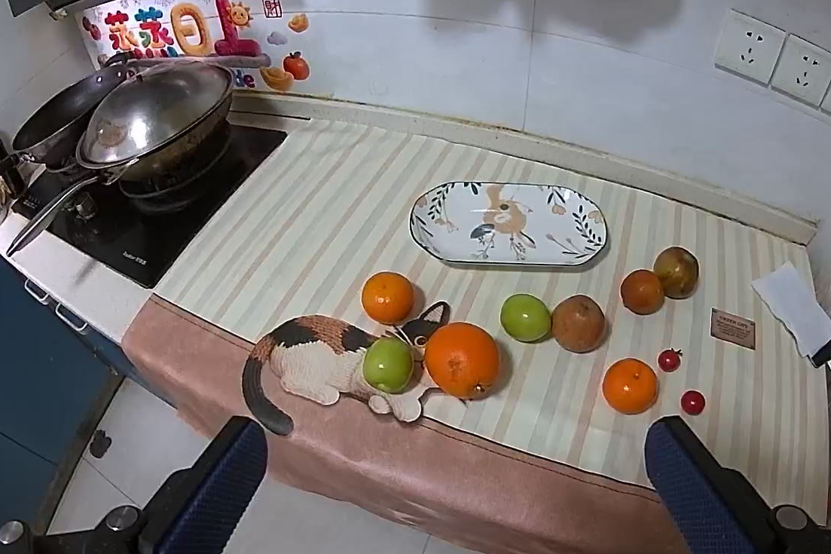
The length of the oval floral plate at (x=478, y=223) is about 278 mm.
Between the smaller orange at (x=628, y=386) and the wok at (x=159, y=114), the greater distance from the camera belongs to the wok.
